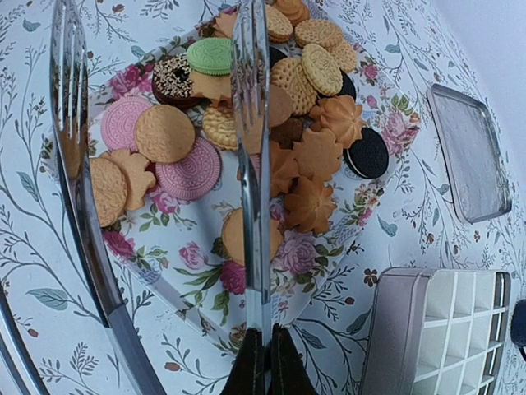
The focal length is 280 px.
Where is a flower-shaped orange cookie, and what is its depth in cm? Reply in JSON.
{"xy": [339, 114], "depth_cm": 20.1}
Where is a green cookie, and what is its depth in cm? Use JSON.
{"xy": [209, 55], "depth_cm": 17.8}
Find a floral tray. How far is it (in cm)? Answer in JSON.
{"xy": [167, 242], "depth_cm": 17.6}
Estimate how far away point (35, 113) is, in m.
0.16
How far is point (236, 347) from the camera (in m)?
0.17
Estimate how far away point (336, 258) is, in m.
0.20
